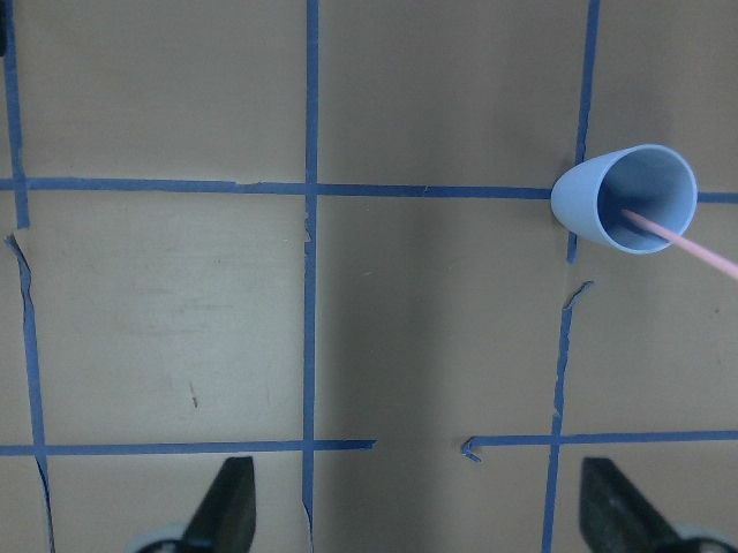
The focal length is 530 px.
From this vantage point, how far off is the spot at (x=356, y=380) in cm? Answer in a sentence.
Its depth is about 49.5 centimeters.

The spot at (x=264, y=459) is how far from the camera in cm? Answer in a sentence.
The depth is 50.0 centimeters.

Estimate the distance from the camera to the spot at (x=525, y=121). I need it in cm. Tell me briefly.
47.0 centimeters.

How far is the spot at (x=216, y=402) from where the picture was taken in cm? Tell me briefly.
Roughly 48.6 centimeters from the viewpoint.

